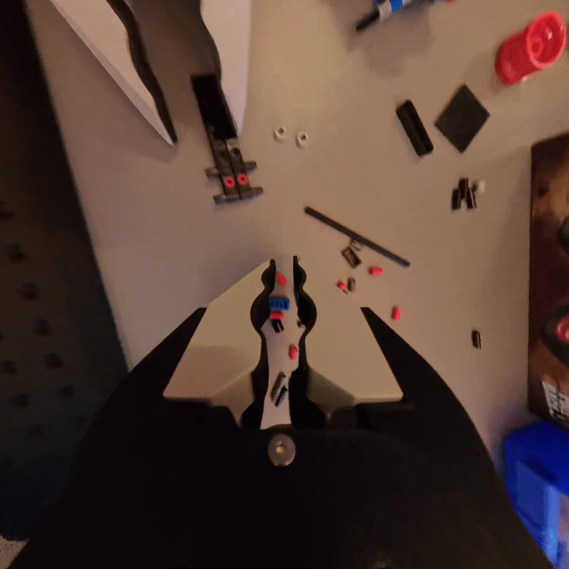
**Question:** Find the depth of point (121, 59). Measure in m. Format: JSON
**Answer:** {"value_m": 0.104}

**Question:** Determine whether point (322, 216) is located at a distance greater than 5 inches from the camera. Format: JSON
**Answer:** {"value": true}

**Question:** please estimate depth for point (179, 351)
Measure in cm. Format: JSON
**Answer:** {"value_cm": 7.5}

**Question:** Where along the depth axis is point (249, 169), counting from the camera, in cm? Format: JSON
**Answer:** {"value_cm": 15.8}

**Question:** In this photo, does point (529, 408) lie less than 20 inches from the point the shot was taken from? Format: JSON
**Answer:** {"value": true}

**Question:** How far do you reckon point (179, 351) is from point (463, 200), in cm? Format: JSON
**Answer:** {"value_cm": 22.8}

